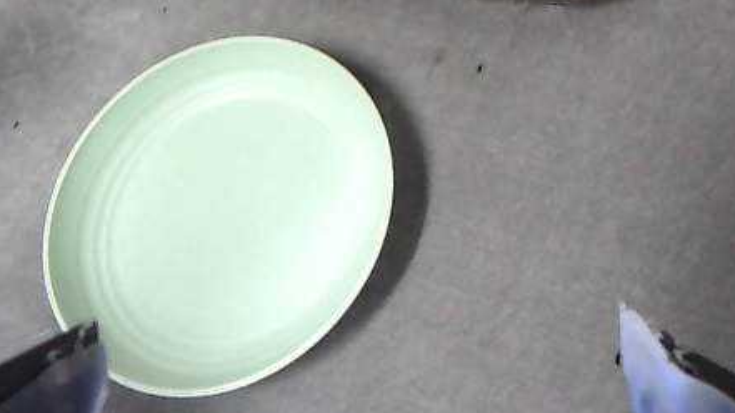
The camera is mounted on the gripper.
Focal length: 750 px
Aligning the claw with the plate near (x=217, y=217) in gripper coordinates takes 8.1 centimeters to the left and 8.3 centimeters down.
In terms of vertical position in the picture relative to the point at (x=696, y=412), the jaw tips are further up.
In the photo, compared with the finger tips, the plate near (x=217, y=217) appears higher.
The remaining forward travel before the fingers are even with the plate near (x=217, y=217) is 25.5 centimeters.
